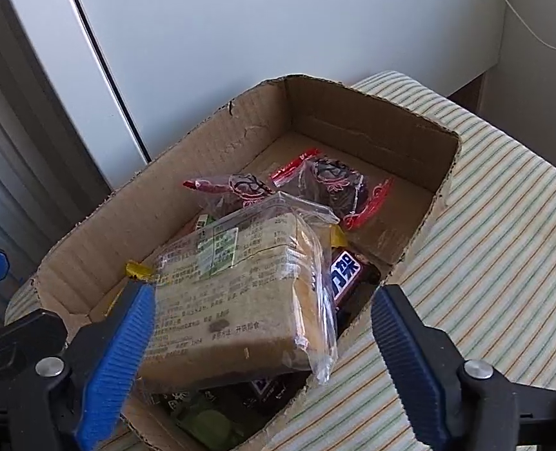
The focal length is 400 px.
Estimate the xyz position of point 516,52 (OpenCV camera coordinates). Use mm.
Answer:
(419, -287, 550)

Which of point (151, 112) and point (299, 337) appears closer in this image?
point (299, 337)

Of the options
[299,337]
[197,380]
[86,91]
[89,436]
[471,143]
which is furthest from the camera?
[471,143]

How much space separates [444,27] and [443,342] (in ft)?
1.668

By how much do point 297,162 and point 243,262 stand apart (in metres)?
0.124

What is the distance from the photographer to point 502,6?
1.658 feet

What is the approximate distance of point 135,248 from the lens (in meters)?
0.273

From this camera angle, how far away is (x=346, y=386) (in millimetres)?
215

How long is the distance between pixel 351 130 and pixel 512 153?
0.484 feet

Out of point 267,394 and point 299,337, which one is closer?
point 299,337

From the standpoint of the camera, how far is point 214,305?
0.603 feet

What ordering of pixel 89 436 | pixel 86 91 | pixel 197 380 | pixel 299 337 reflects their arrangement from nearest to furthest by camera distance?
pixel 89 436 → pixel 299 337 → pixel 197 380 → pixel 86 91

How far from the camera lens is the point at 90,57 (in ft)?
0.777

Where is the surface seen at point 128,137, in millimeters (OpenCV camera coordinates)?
(-120, -69, 296)

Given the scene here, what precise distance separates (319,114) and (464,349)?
217 mm

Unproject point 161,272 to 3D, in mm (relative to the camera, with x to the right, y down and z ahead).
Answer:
(-67, 28, 223)

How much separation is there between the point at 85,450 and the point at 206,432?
0.151m

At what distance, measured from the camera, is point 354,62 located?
0.402 metres

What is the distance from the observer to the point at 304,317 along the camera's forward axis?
162mm

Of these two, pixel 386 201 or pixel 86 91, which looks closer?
pixel 86 91

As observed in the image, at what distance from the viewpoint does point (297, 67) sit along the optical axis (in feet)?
1.188

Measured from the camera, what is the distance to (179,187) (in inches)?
11.25
